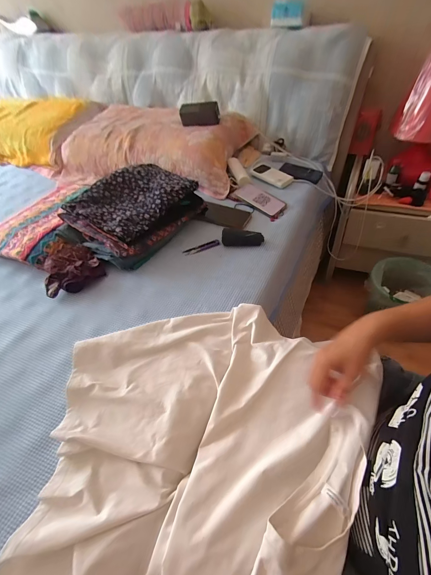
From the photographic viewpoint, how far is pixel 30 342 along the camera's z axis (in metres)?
0.57

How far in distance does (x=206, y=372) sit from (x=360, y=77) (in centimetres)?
109.0

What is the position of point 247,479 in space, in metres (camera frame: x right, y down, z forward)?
(0.047, 0.278, 0.322)

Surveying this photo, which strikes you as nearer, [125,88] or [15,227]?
[15,227]

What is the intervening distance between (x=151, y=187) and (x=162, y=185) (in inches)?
1.24

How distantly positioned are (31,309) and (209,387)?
458 mm

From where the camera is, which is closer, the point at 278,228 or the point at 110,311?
the point at 110,311

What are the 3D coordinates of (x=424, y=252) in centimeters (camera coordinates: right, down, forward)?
(80.8, -12.2, 90.6)

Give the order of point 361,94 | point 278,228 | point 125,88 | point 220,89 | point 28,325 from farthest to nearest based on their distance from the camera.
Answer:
point 125,88 > point 220,89 > point 361,94 > point 278,228 > point 28,325

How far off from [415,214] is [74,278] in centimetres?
108.2

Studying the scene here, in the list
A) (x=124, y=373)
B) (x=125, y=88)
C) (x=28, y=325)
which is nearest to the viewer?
(x=124, y=373)

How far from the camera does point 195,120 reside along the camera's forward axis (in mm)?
984

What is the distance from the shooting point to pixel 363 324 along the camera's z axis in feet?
1.12

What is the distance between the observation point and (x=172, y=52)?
114.8 cm

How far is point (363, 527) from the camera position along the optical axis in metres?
0.26

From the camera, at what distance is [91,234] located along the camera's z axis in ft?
2.27

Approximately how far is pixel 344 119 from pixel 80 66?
111.9cm

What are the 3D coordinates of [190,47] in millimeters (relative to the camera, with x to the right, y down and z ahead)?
(-72, -882, 1146)

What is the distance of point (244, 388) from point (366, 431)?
200 millimetres

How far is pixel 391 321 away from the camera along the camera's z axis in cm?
33.3

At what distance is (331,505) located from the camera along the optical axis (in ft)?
0.91

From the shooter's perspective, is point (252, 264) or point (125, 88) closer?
point (252, 264)

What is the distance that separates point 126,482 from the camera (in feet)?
1.14
